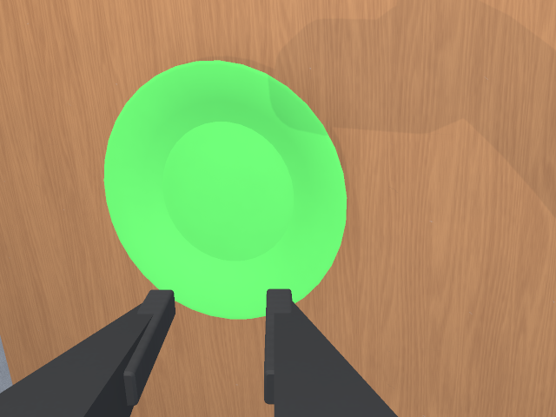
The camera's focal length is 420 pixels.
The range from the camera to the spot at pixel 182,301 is 36.2 cm.
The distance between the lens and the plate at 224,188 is 34.3 cm.
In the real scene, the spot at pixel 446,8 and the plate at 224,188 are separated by 20.2 cm, point to point.
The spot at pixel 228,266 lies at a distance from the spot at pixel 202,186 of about 7.1 cm.
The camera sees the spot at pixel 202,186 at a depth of 34.9 cm.
